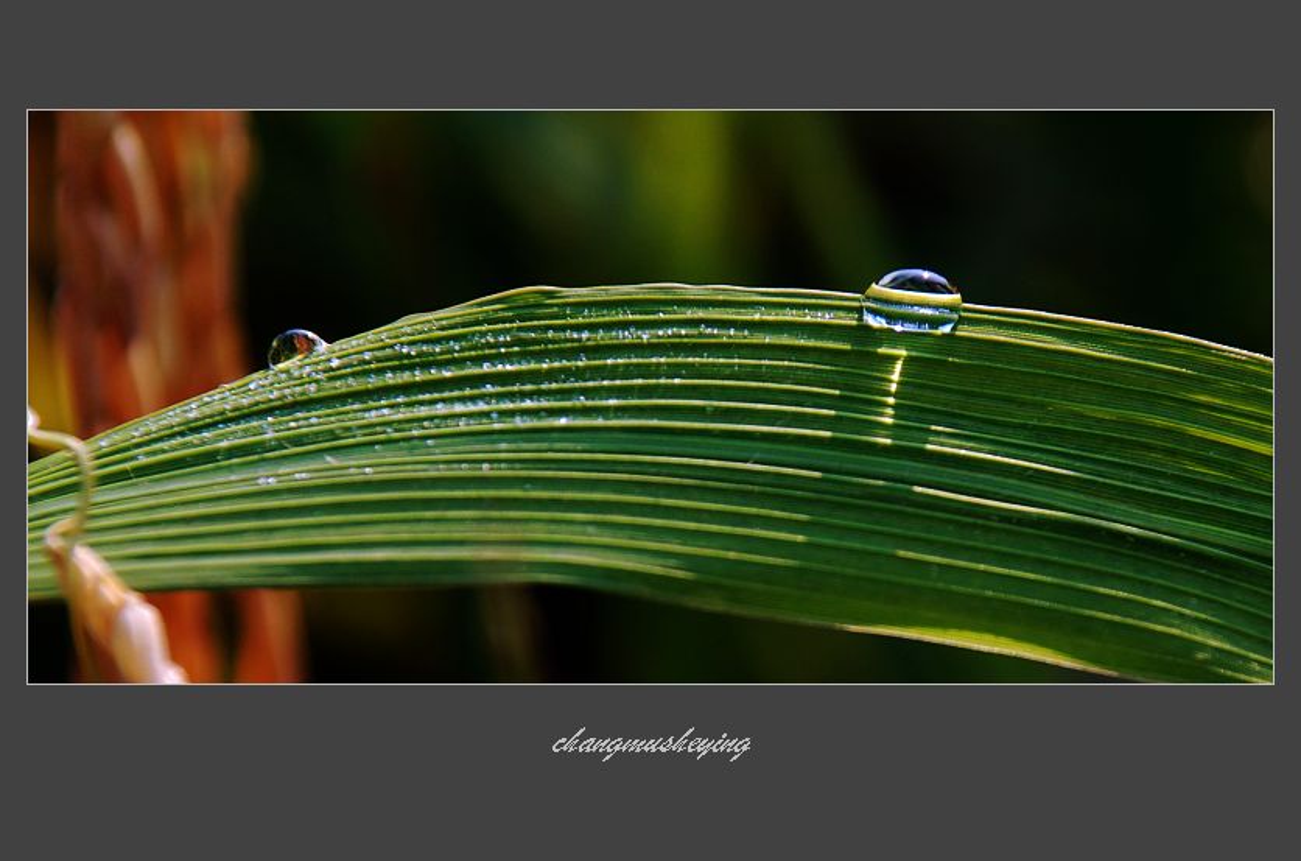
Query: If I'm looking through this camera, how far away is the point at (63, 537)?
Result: About 2.6in
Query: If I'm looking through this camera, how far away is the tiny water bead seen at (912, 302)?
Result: About 2.7in
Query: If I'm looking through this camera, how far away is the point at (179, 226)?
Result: About 3.3in
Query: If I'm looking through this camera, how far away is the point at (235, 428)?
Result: About 2.7in
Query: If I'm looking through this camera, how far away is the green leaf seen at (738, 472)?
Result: About 2.7in
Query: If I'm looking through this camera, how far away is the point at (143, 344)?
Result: About 3.2in
